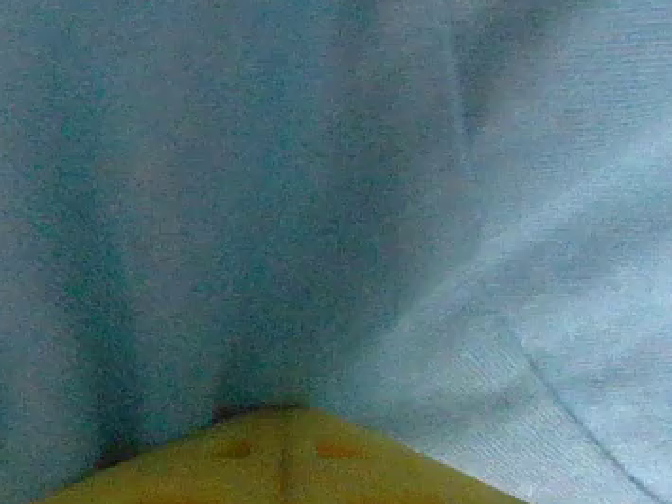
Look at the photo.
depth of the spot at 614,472 11.0 cm.
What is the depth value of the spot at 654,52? 8.3 cm.
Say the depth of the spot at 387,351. 9.1 cm.
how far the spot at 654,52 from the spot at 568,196 1.9 cm.
